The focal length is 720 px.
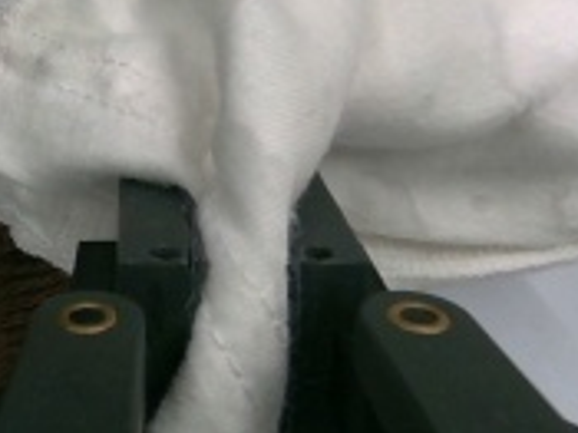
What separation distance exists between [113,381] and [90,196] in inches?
1.62

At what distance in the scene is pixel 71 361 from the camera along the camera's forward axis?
62mm

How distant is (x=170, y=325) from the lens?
8.1cm

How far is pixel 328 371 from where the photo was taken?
84 millimetres

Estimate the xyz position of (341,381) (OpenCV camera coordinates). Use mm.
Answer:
(5, 18, 81)

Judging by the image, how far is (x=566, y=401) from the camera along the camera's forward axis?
0.362 meters

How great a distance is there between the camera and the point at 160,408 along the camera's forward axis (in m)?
0.082

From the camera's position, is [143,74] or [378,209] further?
[378,209]

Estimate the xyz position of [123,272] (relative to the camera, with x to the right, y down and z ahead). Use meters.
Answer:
(-0.018, 0.006, 0.077)

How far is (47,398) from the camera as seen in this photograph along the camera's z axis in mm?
57

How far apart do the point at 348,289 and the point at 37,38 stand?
50mm

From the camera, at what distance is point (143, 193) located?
0.292ft

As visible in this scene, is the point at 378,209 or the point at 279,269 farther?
the point at 378,209

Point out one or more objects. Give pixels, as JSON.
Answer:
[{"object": "cloth", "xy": [374, 21]}]

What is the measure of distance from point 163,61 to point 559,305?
35.1 centimetres

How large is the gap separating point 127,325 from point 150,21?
1.62 inches

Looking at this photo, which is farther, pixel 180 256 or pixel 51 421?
pixel 180 256

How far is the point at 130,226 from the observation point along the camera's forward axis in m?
0.083
